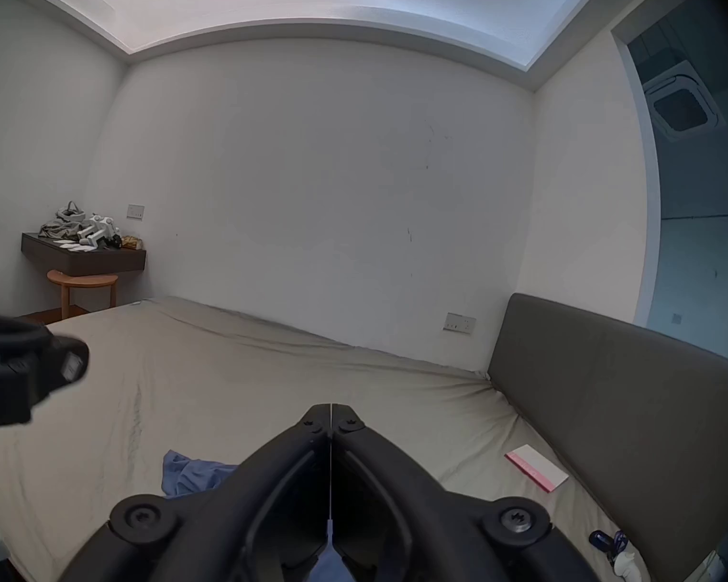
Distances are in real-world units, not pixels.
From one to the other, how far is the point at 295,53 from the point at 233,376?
1.881m

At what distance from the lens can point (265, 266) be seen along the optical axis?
1.423 meters

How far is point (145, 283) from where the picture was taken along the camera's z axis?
1.434 metres

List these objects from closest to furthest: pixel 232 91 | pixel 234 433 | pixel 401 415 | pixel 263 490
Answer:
pixel 263 490 < pixel 234 433 < pixel 401 415 < pixel 232 91

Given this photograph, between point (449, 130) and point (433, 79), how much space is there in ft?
1.214

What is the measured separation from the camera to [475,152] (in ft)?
4.427

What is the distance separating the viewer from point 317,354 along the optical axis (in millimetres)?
1211

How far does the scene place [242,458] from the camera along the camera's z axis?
1.599 feet

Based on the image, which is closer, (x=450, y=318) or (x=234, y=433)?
(x=234, y=433)

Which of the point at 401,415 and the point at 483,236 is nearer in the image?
the point at 401,415

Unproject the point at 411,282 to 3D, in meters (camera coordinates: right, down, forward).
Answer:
(0.251, -0.046, 1.433)

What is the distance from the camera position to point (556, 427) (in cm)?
76.8

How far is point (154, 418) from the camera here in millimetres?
483

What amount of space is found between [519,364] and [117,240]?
7.685 feet

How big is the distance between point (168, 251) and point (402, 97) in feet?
5.646

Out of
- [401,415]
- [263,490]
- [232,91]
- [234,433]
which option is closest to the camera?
[263,490]

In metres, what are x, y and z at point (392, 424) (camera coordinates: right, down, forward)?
(0.098, 0.424, 0.796)

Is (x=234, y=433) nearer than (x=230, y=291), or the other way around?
(x=234, y=433)

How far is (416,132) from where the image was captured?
4.394 ft

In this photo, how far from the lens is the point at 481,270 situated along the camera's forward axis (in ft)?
4.676

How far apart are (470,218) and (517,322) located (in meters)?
0.598

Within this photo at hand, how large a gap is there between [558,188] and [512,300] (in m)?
0.652

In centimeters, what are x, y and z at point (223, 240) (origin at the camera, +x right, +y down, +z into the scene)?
(-80.7, -29.7, 140.5)
